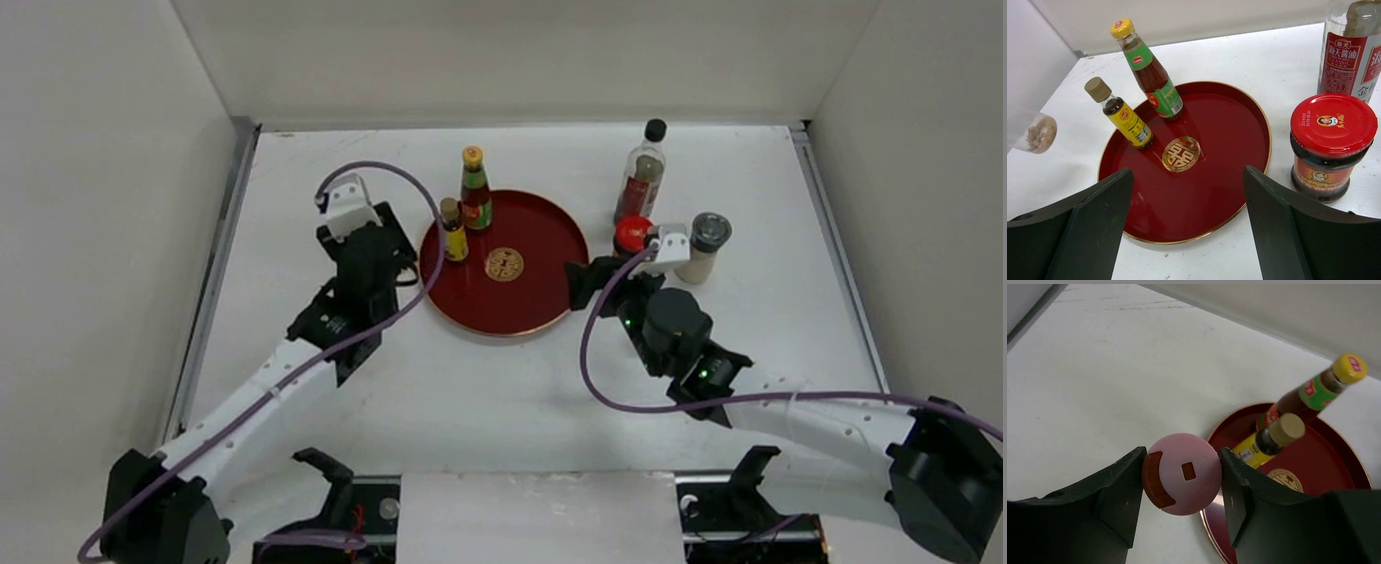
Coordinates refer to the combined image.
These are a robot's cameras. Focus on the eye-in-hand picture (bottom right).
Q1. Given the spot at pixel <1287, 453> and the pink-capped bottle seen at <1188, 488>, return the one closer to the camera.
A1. The pink-capped bottle seen at <1188, 488>.

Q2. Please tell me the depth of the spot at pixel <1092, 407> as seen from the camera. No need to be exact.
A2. Approximately 36 cm.

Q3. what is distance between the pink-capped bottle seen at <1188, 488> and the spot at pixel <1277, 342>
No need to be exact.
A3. Approximately 48 cm.

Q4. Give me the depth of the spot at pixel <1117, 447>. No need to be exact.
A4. Approximately 35 cm.

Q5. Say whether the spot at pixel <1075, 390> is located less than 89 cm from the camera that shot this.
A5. Yes.

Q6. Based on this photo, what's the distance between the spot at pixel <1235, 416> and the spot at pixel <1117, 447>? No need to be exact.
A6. Approximately 20 cm.

